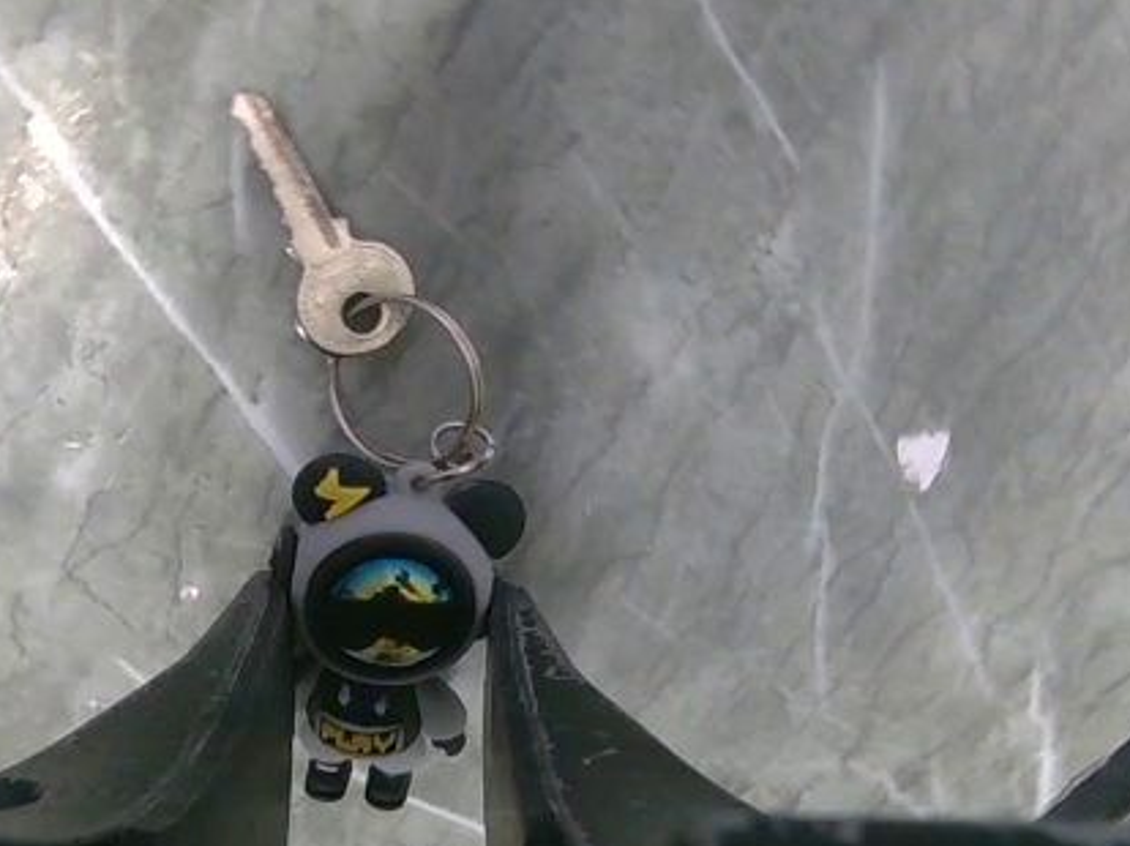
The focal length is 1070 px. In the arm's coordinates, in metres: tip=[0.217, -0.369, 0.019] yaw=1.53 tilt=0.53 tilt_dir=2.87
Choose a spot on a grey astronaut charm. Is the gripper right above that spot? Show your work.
Grey astronaut charm: at (399, 547)
Going straight down, the gripper lands at: (404, 605)
Offset right in the image ~ -0.002 m
Offset up in the image ~ 0.016 m
Image right, in the arm's axes = (cos(yaw), sin(yaw)) = (cos(1.53), sin(1.53)) = (0.041, 0.999)
Image up, in the arm's axes = (-sin(yaw), cos(yaw)) = (-0.999, 0.041)
Move = offset right * image right + offset up * image up = -0.002 * (0.041, 0.999) + 0.016 * (-0.999, 0.041) = (-0.016, -0.001) m
New position = tip + move = (0.217, -0.369) + (-0.016, -0.001) = (0.201, -0.370) m
Distance to move = sqrt((-0.016)**2 + (-0.001)**2) = 0.016 m
Lined up (within 0.02 m)? 0.016 < 0.02, so yes
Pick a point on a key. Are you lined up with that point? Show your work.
Key: at (345, 268)
Going straight down, the gripper lands at: (404, 605)
Offset right in the image ~ -0.007 m
Offset up in the image ~ 0.047 m
Image right, in the arm's axes = (cos(yaw), sin(yaw)) = (cos(1.53), sin(1.53)) = (0.041, 0.999)
Image up, in the arm's axes = (-sin(yaw), cos(yaw)) = (-0.999, 0.041)
Move = offset right * image right + offset up * image up = -0.007 * (0.041, 0.999) + 0.047 * (-0.999, 0.041) = (-0.047, -0.005) m
New position = tip + move = (0.217, -0.369) + (-0.047, -0.005) = (0.170, -0.374) m
Distance to move = sqrt((-0.047)**2 + (-0.005)**2) = 0.047 m
Lined up (within 0.02 m)? 0.047 >= 0.02, so no
